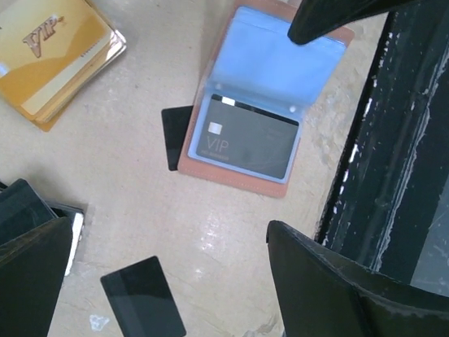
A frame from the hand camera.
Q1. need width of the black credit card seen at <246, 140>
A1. It measures about 2.1 in.

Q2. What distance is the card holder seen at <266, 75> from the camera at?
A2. 11.4 in or so.

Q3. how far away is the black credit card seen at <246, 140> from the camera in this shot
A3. Roughly 11.9 in.

